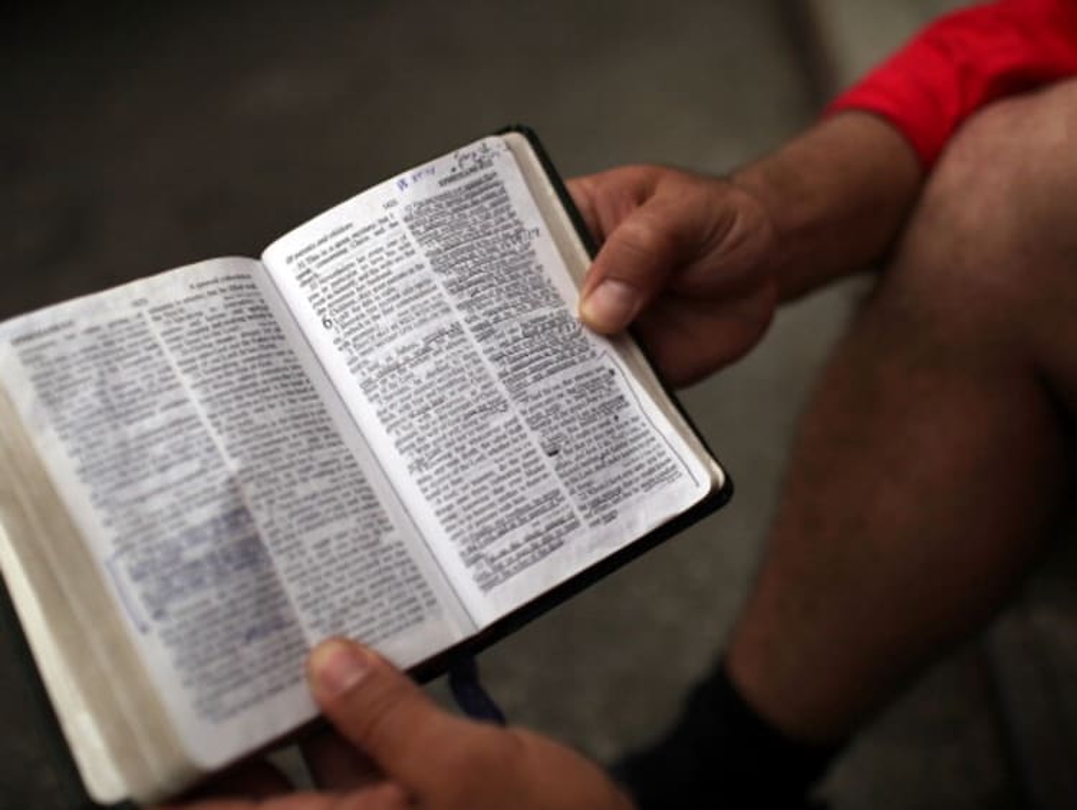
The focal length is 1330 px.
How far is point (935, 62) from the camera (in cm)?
54.5
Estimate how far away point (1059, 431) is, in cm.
51.0
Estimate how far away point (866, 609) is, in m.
0.526
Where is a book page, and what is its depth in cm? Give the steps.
Position in the image: (483, 379)
Opposite edges: (362, 194), (599, 556)
Size in the image = √((599 − 362)² + (556 − 194)²) = 433 px
True size ≈ 14.0 cm
Distance = focal length × true size ÷ size in the image = 1330 × 14.0 ÷ 433 = 43.0 cm
